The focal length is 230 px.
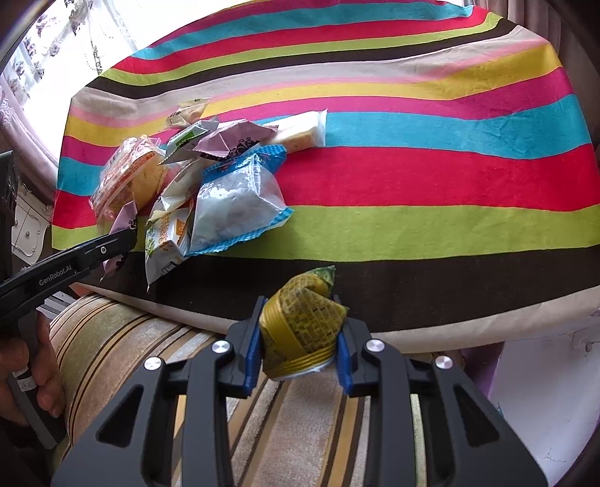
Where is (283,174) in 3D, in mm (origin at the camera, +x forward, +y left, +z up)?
(190, 14, 61)

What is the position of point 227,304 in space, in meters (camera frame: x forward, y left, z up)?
(0.147, 0.048, -0.039)

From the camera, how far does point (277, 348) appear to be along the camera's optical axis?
0.09 meters

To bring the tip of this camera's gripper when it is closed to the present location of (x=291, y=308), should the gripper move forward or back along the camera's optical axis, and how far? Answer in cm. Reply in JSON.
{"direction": "back", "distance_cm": 3.8}

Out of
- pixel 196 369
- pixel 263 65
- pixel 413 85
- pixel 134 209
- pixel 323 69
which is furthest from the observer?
pixel 263 65

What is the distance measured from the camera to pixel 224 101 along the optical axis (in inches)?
11.55

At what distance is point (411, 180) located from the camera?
0.17 m

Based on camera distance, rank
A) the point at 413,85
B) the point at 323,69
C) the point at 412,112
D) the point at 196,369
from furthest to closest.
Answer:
the point at 323,69
the point at 413,85
the point at 412,112
the point at 196,369

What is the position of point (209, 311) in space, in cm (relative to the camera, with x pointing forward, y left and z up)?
(14.7, 6.2, -4.5)

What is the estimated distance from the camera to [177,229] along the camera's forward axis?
0.15 meters

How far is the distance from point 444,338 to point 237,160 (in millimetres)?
182

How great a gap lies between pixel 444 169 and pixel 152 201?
292 mm

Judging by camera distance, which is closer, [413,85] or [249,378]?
[249,378]

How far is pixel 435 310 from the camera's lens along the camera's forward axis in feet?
0.39

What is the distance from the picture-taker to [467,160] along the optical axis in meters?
0.17

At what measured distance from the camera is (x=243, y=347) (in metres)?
0.08

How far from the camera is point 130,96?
324 mm

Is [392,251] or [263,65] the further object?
[263,65]

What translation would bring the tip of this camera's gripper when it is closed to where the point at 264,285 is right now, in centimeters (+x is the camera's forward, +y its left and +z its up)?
(2.0, 2.4, 1.1)

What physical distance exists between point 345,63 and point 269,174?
0.994ft

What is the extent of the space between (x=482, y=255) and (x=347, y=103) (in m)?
0.22

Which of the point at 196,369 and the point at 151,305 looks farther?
the point at 151,305

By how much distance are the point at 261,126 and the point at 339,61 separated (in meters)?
0.25

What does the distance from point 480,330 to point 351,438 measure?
0.10 m

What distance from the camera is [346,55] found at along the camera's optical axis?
0.957ft

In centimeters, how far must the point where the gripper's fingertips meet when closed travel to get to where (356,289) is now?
3.6

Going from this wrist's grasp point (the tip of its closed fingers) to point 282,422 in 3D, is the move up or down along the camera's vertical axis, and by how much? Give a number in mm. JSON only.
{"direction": "down", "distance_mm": 49}
